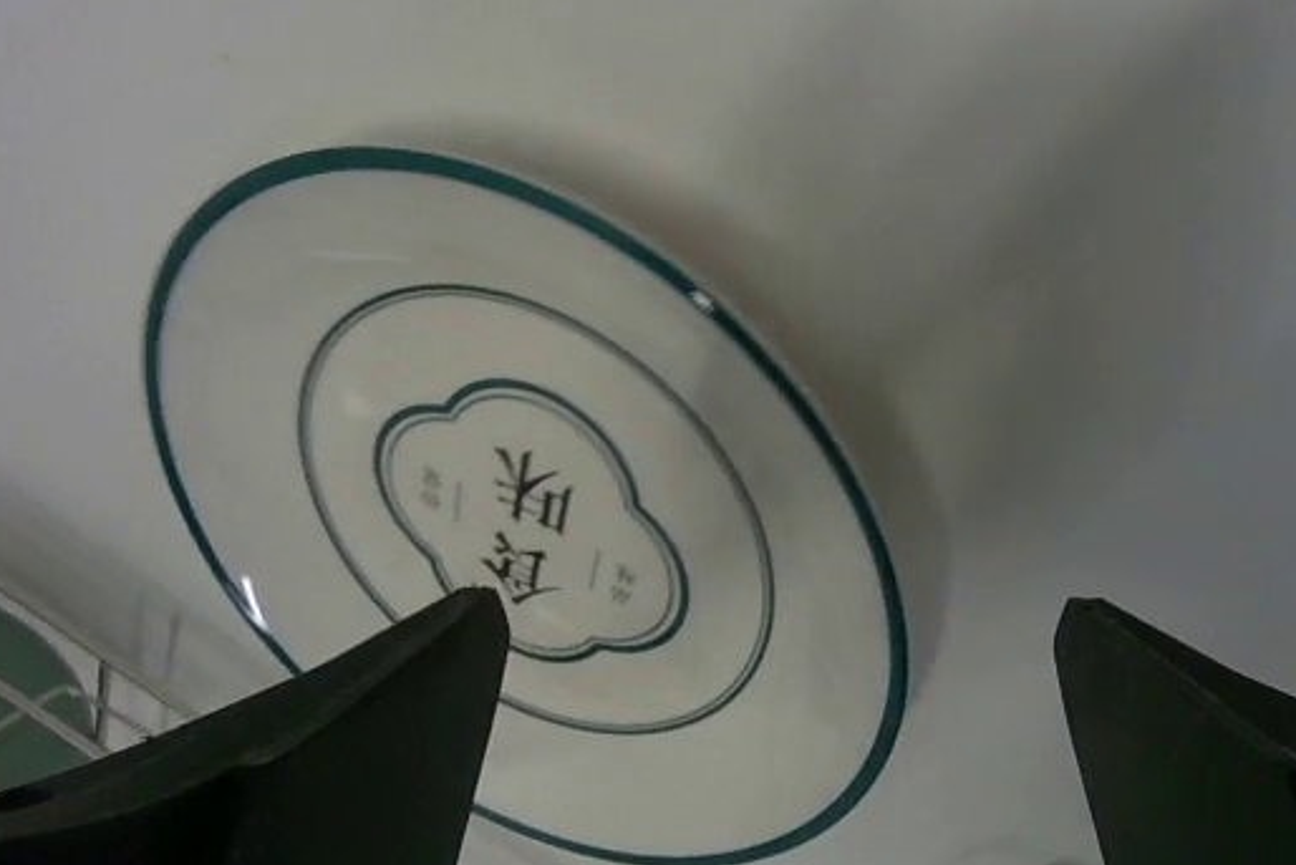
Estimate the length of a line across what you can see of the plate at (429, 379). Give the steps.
Real size ≈ 20.1 cm
Edge pixels: (176, 240), (883, 765)
Apparent size = √((883 − 176)² + (765 − 240)²) = 881 px
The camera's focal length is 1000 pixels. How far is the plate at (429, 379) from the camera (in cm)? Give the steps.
Distance = focal length × real size / apparent size = 1000 × 20.1 / 881 = 22.8 cm
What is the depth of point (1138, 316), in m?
0.171
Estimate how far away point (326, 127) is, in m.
0.209
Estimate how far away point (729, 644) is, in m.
0.248
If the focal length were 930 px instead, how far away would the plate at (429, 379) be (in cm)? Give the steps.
Distance = focal length × real size / apparent size = 930 × 20.1 / 881 = 21.2 cm
